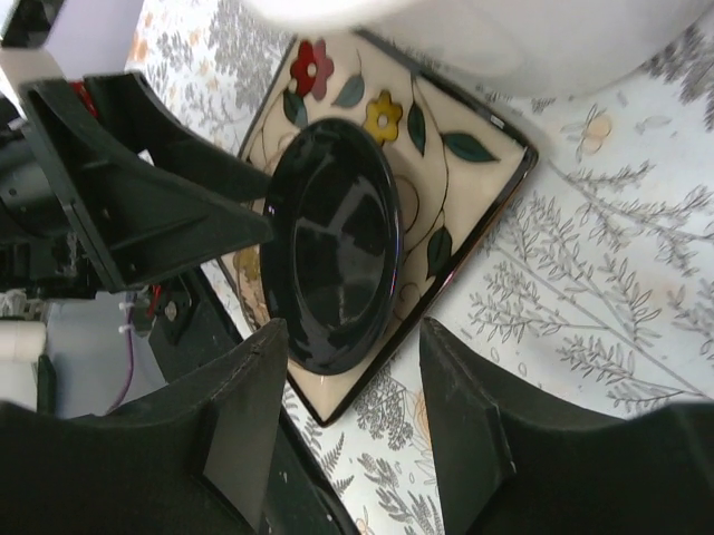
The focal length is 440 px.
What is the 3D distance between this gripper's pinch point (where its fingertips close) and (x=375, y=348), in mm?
110

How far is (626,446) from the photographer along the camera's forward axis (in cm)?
4.0

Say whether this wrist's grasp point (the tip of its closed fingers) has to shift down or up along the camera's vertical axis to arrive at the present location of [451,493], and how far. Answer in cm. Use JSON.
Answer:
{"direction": "down", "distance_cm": 3.1}

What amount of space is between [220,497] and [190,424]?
0.82 inches

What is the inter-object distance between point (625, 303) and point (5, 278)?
0.456 m

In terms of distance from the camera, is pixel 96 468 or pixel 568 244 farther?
pixel 568 244

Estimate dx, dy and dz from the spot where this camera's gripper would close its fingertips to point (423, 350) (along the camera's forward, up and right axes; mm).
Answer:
(-11, -5, 22)

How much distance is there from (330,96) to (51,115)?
0.168m

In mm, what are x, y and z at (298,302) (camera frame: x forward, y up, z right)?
(297, -20, -40)

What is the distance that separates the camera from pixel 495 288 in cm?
22.6

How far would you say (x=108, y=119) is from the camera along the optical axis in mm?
254

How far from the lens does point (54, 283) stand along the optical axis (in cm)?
38.7

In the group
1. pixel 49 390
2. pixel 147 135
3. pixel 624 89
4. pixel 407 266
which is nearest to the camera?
pixel 624 89

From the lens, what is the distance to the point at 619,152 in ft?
0.623

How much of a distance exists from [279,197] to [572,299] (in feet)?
0.629

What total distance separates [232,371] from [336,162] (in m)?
0.189

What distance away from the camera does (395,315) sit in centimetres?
24.8

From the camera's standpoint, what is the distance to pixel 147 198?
0.214 meters

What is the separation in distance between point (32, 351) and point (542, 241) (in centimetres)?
92.6

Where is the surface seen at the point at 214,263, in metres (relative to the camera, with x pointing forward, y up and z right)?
(0.413, 0.008, -0.135)

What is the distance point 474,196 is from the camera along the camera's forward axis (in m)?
0.219

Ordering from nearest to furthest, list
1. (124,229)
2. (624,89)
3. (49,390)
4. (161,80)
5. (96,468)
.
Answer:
(96,468), (624,89), (124,229), (161,80), (49,390)

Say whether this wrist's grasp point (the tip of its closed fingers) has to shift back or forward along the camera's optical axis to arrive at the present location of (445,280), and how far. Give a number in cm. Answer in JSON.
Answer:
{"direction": "forward", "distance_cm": 7.5}

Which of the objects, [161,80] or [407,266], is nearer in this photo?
[407,266]

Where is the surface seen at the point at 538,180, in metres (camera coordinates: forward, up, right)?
(0.214, 0.045, 0.089)

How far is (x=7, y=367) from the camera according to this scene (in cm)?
78.7

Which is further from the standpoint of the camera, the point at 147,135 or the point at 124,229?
the point at 147,135
